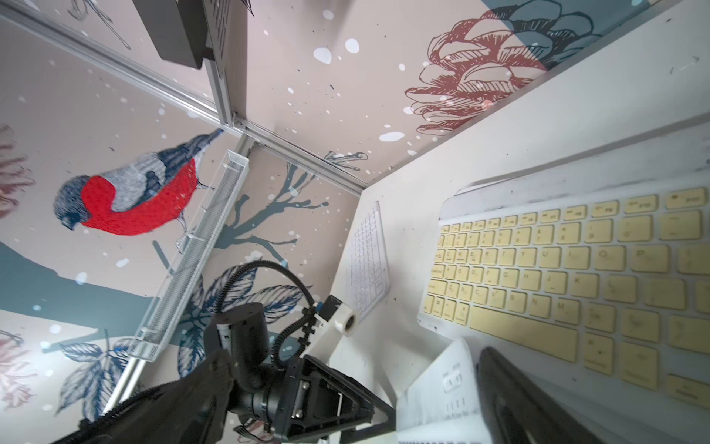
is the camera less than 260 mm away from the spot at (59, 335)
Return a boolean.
false
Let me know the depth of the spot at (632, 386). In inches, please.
4.9 in
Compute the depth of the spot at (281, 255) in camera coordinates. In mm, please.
708 mm
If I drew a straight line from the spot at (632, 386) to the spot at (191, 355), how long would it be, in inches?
29.9 in
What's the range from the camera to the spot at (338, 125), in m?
0.575 m
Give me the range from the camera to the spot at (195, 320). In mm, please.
620 mm
